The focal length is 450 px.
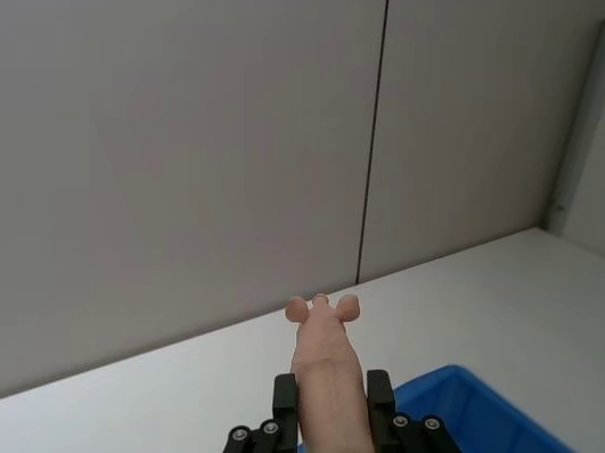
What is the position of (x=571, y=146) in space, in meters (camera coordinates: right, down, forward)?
(0.471, -0.141, 0.775)

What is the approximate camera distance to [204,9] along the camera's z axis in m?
0.396

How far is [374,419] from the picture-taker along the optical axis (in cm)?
15.6

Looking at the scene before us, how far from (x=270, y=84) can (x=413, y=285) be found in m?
0.348

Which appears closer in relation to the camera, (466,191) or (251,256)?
(251,256)

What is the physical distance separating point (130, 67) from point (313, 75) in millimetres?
186

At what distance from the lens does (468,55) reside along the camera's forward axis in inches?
23.16

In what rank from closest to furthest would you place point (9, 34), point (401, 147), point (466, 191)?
point (9, 34) → point (401, 147) → point (466, 191)

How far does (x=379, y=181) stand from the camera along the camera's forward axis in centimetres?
59.3

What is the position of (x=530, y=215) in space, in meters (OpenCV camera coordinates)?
(0.426, -0.020, 0.828)

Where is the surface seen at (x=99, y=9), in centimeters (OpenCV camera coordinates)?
(-15.8, -16.9, 35.5)

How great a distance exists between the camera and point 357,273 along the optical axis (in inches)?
25.08

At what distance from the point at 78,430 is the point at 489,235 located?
677 mm

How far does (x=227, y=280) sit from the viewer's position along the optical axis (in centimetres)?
52.1

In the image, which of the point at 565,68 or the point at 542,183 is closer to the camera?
the point at 565,68

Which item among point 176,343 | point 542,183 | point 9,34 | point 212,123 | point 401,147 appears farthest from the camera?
point 542,183

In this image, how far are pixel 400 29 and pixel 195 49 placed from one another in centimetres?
24.5

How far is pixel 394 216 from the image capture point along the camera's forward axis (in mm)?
634

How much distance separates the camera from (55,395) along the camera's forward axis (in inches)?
16.78

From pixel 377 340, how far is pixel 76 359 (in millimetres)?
326

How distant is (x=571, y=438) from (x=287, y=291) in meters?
0.341

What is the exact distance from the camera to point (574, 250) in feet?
2.483

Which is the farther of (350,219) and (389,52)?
(350,219)
